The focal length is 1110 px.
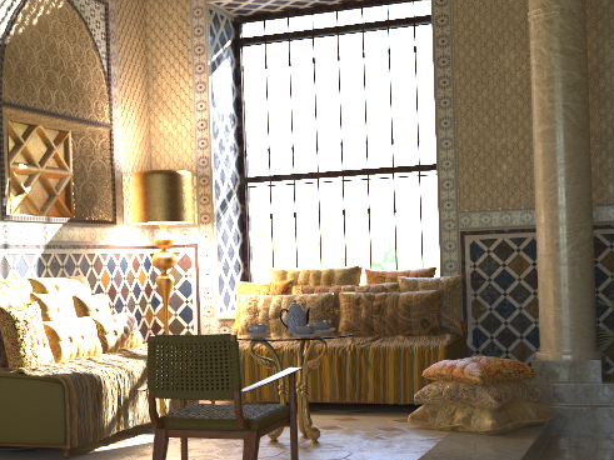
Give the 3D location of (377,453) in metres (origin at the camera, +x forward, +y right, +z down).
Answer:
(9.43, 0.59, 1.90)

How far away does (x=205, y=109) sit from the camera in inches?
551

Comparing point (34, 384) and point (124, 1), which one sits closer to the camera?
point (34, 384)

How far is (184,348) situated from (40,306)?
3939mm

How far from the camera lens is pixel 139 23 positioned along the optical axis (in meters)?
14.1

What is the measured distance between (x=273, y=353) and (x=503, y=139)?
14.1 ft

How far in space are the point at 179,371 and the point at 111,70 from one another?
701cm

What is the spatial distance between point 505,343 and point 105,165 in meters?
5.09

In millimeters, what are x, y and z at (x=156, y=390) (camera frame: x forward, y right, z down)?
(7108, -974, 1045)

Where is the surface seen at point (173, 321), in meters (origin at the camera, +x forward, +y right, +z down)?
(14.09, -1.72, 1.18)

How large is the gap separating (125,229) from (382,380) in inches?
148

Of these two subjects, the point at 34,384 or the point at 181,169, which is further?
the point at 181,169

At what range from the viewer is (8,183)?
1137 centimetres

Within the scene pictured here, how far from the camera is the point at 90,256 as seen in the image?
12.6m

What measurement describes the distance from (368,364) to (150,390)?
200 inches

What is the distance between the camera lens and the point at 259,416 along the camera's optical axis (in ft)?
23.6

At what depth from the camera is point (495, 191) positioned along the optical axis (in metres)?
12.9

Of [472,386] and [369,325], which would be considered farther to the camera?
[369,325]

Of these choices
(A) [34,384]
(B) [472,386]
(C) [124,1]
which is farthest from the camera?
(C) [124,1]

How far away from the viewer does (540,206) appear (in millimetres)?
11932

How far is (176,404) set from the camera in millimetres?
11418

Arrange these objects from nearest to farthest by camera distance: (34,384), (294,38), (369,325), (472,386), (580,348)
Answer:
(34,384), (472,386), (580,348), (369,325), (294,38)

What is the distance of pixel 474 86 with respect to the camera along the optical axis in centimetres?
1300
